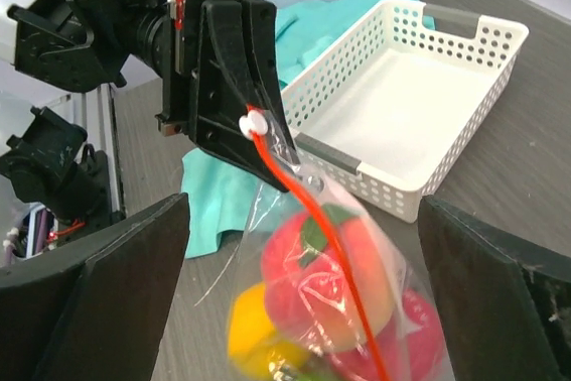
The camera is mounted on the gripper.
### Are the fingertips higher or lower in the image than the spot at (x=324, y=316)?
Higher

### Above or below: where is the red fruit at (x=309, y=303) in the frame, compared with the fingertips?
Below

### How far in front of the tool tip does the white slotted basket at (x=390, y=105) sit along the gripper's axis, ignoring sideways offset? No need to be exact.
Roughly 33 cm

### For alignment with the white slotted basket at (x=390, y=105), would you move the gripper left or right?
Right

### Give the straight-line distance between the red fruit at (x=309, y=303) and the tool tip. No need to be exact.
Roughly 8 cm

